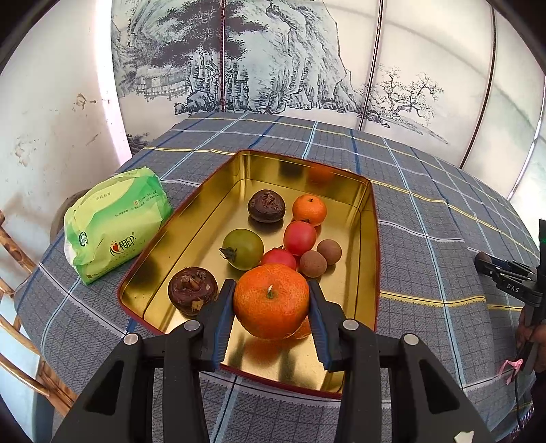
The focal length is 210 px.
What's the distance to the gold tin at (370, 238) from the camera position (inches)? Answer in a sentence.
I'd estimate 7.3 inches.
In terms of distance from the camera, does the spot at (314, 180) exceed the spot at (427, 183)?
no
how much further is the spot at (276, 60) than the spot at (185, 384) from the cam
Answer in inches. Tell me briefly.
18.1 inches, approximately.
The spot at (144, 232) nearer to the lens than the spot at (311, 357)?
no
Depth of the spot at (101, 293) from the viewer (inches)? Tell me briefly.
Roughly 6.1 inches.
